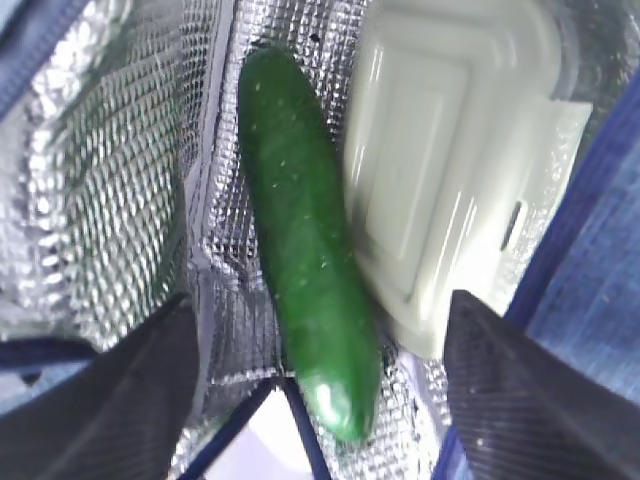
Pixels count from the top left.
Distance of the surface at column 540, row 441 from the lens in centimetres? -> 7 centimeters
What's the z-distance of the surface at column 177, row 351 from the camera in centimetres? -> 10 centimeters
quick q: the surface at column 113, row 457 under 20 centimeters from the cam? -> yep
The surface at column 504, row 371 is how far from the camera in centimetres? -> 9 centimeters
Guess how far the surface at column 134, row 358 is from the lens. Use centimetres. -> 9 centimeters
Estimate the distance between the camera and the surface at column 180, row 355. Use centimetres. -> 11 centimeters
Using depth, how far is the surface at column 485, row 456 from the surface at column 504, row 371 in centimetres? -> 2 centimeters
